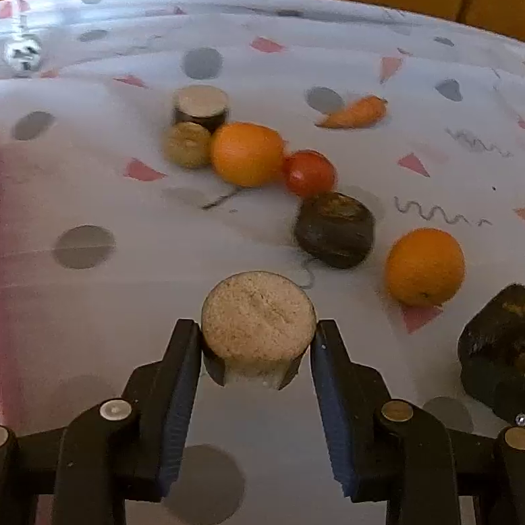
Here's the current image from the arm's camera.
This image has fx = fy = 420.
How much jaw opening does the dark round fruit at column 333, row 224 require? Close to 4 centimeters.
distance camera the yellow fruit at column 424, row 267 It's 18 centimeters away.
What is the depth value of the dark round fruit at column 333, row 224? I'd estimate 20 centimeters.
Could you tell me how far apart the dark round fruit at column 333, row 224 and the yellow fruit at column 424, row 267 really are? 5 centimeters
